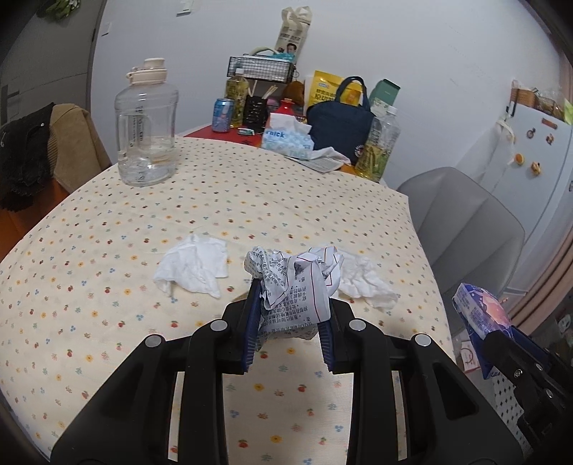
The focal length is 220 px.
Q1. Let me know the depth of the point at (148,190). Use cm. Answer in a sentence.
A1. Seen from the camera, the point at (148,190) lies at a depth of 32.5 cm.

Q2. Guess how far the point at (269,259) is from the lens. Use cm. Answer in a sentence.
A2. Relative to the camera, the point at (269,259) sits at a depth of 10.9 cm.

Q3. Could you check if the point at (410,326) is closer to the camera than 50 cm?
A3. Yes

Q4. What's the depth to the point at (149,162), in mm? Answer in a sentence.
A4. Relative to the camera, the point at (149,162) sits at a depth of 319 mm.

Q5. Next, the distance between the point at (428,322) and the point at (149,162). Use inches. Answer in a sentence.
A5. The vector from the point at (428,322) to the point at (149,162) has a length of 20.0 in.

